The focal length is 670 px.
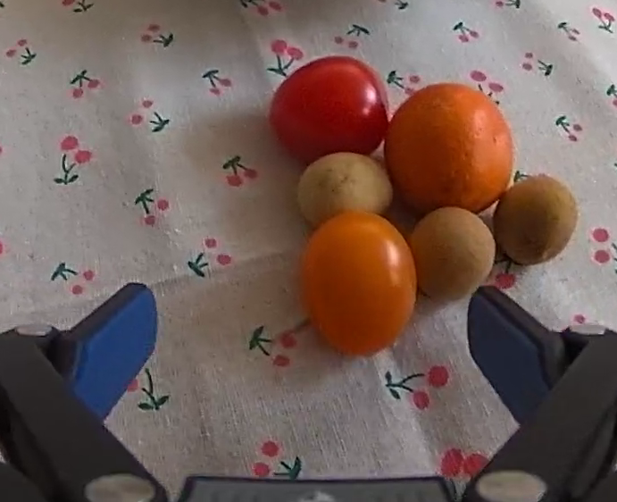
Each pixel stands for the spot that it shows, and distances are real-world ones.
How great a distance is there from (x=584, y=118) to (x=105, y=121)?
0.178 meters

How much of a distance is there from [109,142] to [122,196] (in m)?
0.023

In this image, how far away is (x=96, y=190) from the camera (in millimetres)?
204

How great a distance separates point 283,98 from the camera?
8.02 inches

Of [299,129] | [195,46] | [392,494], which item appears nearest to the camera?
[392,494]

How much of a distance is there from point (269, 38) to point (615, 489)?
0.706 ft

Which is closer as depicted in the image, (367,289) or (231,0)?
(367,289)

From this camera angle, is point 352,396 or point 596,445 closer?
point 596,445

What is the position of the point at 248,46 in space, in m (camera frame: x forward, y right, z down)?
(0.240, -0.023, -0.076)

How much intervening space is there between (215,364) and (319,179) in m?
0.060

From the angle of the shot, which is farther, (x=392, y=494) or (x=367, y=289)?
(x=367, y=289)

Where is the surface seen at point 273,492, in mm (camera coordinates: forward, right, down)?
(66, -4, 25)

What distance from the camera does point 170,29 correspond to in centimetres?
23.9

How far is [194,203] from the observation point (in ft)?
0.667

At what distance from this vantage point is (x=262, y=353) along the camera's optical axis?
182mm

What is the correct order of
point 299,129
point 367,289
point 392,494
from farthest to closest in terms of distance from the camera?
point 299,129, point 367,289, point 392,494

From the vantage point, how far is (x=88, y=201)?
202 mm

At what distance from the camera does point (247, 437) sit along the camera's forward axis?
171 mm

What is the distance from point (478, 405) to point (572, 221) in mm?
62

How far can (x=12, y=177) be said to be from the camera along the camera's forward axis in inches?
7.98

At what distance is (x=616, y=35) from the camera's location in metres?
0.268

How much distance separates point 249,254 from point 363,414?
57 mm

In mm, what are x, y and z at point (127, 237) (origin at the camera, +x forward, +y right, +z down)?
(196, -55, -3)
